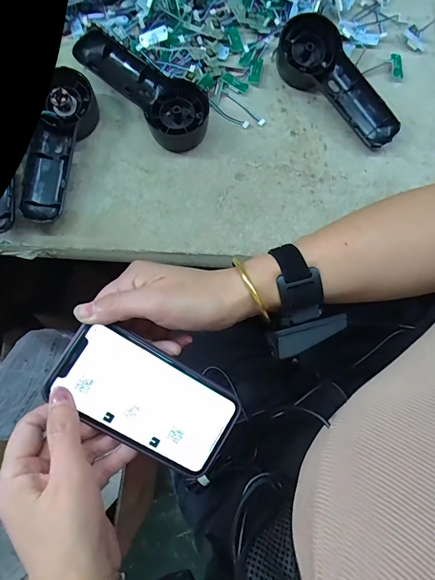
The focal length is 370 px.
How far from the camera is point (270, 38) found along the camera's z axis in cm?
40.0

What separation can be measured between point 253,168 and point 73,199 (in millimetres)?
181

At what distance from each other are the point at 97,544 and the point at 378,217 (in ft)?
1.005

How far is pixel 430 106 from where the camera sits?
0.388m

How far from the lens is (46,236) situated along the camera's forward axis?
35.6 cm

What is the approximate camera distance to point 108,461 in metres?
0.305

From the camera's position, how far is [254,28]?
0.398 m

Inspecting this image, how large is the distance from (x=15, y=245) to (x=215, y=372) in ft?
0.828

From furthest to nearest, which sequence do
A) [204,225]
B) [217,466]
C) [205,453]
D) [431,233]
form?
[217,466]
[204,225]
[205,453]
[431,233]

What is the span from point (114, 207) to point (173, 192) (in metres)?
0.060

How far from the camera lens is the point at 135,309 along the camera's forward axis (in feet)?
0.904

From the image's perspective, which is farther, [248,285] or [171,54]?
[171,54]

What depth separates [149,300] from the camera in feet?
0.898

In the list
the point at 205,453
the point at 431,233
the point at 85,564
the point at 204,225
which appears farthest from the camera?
the point at 204,225

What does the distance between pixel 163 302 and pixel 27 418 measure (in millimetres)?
136

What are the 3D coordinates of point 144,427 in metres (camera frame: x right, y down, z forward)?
(-0.060, 0.112, 0.301)

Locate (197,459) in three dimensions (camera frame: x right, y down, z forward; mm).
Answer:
(-17, 143, 312)

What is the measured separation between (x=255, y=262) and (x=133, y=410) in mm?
156

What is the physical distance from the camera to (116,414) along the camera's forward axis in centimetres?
29.7

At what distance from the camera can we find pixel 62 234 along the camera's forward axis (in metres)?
0.357

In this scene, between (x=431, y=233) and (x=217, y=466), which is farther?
(x=217, y=466)

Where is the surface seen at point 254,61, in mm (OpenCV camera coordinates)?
(39, -242, 390)
